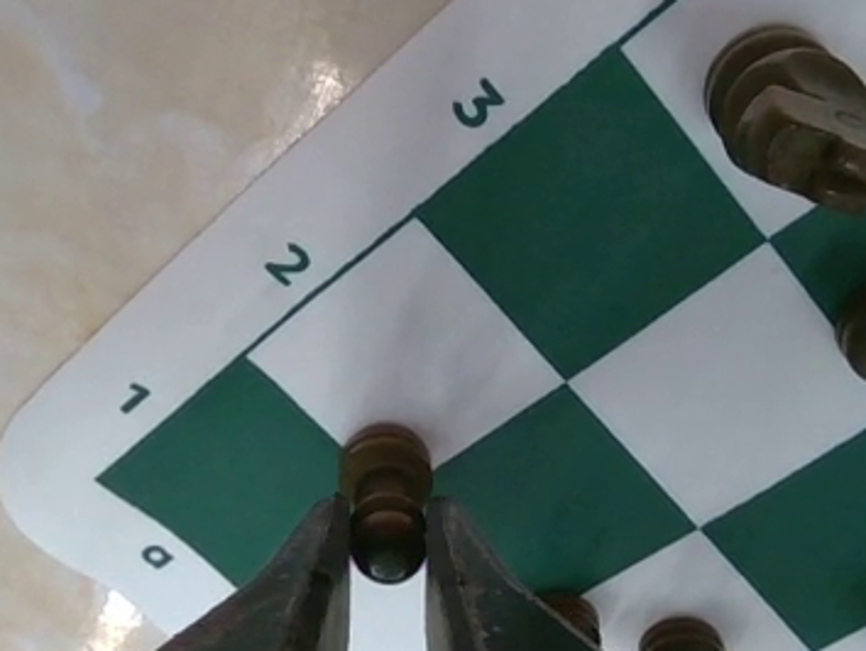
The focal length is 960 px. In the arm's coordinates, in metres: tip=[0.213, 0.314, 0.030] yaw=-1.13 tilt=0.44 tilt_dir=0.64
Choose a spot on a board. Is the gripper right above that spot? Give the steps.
Board: at (514, 258)
Spot straight below the gripper: (389, 517)
Gap right in the picture ≈ 0.018 m
Gap up in the picture ≈ 0.038 m
Picture right, in the arm's axes = (cos(yaw), sin(yaw)) = (cos(-1.13), sin(-1.13)) = (0.427, -0.904)
Picture up, in the arm's axes = (-sin(yaw), cos(yaw)) = (0.904, 0.427)
Move = gap right · picture right + gap up · picture up = 0.018 · (0.427, -0.904) + 0.038 · (0.904, 0.427) = (0.042, 0.000) m
Goal = tip + move = (0.213, 0.314) + (0.042, 0.000) = (0.255, 0.314) m
Distance to move = √(0.042² + 0.000²) = 0.042 m
Lined up (within 0.02 m)? 0.042 ≥ 0.02, so no
